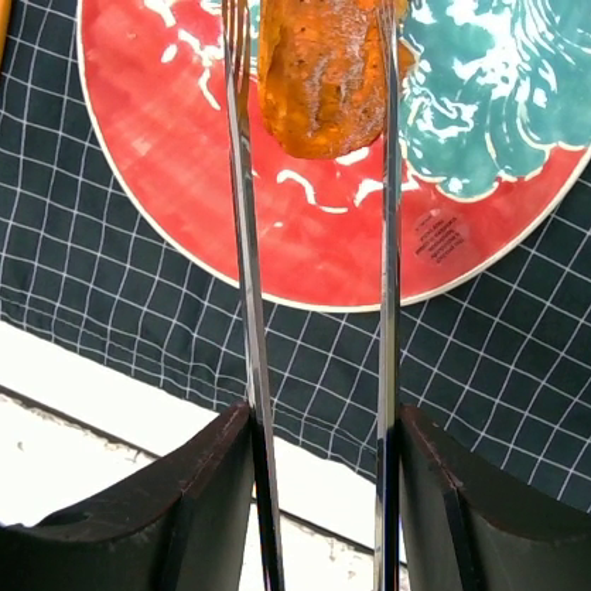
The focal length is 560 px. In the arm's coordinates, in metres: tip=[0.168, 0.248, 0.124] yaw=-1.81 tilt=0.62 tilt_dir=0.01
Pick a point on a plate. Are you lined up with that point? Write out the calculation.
Plate: at (512, 91)
Spot straight below the gripper: (372, 317)
Offset right in the image ~ 0.055 m
Offset up in the image ~ 0.095 m
Image right, in the arm's axes = (cos(yaw), sin(yaw)) = (cos(-1.81), sin(-1.81)) = (-0.237, -0.972)
Image up, in the arm's axes = (-sin(yaw), cos(yaw)) = (0.972, -0.237)
Move = offset right * image right + offset up * image up = 0.055 * (-0.237, -0.972) + 0.095 * (0.972, -0.237) = (0.079, -0.076) m
New position = tip + move = (0.168, 0.248) + (0.079, -0.076) = (0.247, 0.172) m
Distance to move = sqrt(0.079**2 + (-0.076)**2) = 0.110 m
Lined up (within 0.02 m)? 0.110 >= 0.02, so no
